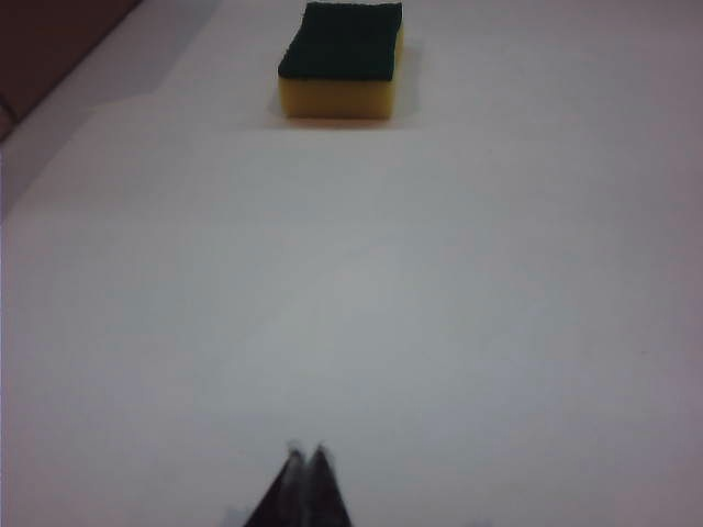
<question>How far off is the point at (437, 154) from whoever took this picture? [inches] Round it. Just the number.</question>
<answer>11</answer>
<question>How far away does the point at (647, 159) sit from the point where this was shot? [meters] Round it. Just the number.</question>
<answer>0.27</answer>
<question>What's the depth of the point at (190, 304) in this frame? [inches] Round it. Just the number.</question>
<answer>9</answer>
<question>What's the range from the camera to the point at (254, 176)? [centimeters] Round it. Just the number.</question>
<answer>28</answer>
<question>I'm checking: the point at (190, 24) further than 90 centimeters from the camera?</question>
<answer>no</answer>
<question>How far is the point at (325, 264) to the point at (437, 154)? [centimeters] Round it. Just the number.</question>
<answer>10</answer>
